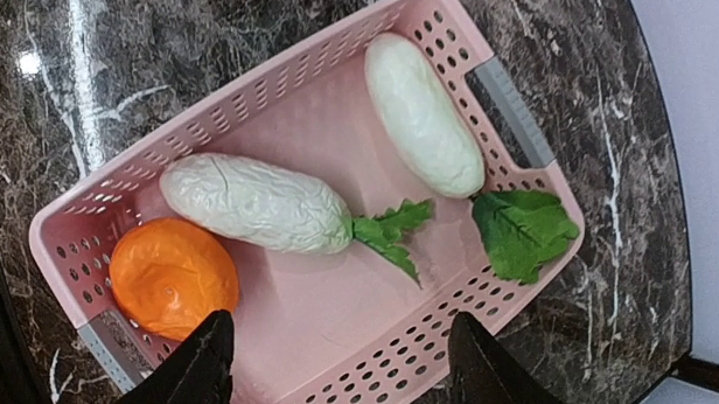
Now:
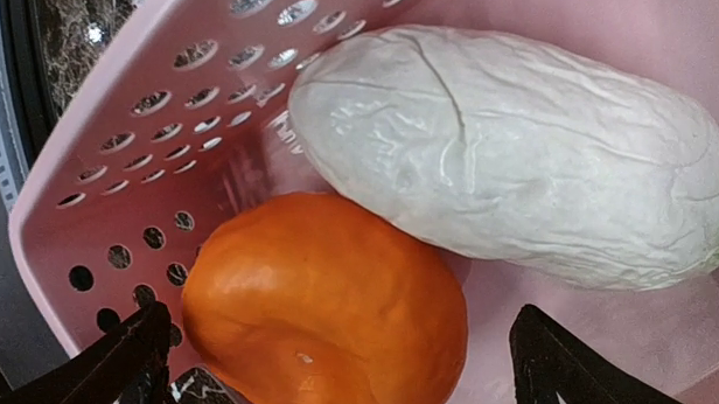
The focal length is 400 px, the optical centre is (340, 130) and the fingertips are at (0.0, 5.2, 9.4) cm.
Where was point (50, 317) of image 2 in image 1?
[49, 267]
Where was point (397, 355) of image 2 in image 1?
[209, 270]
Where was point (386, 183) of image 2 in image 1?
[201, 206]
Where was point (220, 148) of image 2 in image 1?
[117, 203]
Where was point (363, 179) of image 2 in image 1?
[192, 206]
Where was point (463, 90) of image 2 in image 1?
[228, 175]
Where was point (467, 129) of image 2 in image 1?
[228, 186]
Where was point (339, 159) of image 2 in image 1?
[183, 199]
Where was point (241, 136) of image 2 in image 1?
[127, 198]
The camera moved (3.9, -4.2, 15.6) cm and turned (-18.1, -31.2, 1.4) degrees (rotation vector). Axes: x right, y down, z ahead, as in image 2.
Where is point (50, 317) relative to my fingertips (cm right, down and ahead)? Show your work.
In image 1: (49, 267)
Lens distortion: too large to triangulate
Depth ≈ 8.2 cm
Right of the camera ≈ -8.1 cm
Down from the camera ≈ 5.2 cm
From the fingertips = (right, down, depth) - fingertips = (-8.1, 5.2, 8.2) - (0.0, 5.2, 9.4) = (-8.1, 0.0, -1.2) cm
If I closed now, would that point be between the fingertips? no
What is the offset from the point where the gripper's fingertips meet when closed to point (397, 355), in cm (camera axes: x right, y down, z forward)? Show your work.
In image 1: (209, 270)
Lens distortion: large, but it has little effect on this depth
With the camera's turn undone = (209, 270) rotated by (18.1, 31.2, -1.4) degrees = (437, 134)
Parallax in y = 134 - 355 = -221 px
Pixels from centre = 134 - 130 = 4 px
Depth = (focal length * move down - pixels from centre * move ahead) / parallax = (400 * (-4.2) - 4 * 15.6) / (-221) = (-1680 - 62.4) / (-221) = -1742.4 / (-221) = 7.9 cm
Right of the camera ≈ 1.3 cm
Down from the camera ≈ 5.0 cm
From the fingertips = (right, down, depth) - fingertips = (1.3, 5.0, 7.9) - (0.0, 5.2, 9.4) = (1.3, -0.2, -1.5) cm
If I closed now, would that point be between the fingertips? yes
